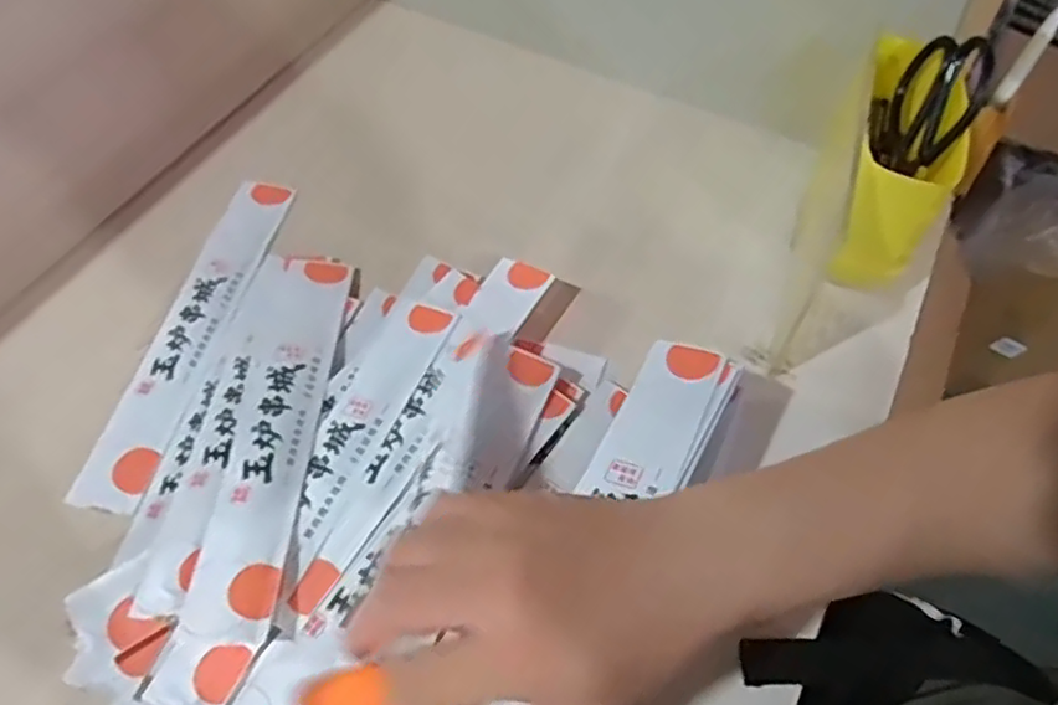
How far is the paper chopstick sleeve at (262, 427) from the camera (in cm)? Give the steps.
Edge pixels: (330, 264), (217, 638)
True span ≈ 25.2 cm
Span in the image = √((330 − 217)² + (638 − 264)²) = 391 px
Focal length ≈ 770 px
Depth = focal length × true span ÷ span in the image = 770 × 25.2 ÷ 391 = 49.6 cm
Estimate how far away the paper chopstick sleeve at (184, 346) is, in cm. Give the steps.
Edge pixels: (275, 184), (98, 509)
True span ≈ 27.2 cm
Span in the image = √((275 − 98)² + (509 − 184)²) = 370 px
Depth = focal length × true span ÷ span in the image = 770 × 27.2 ÷ 370 = 56.6 cm
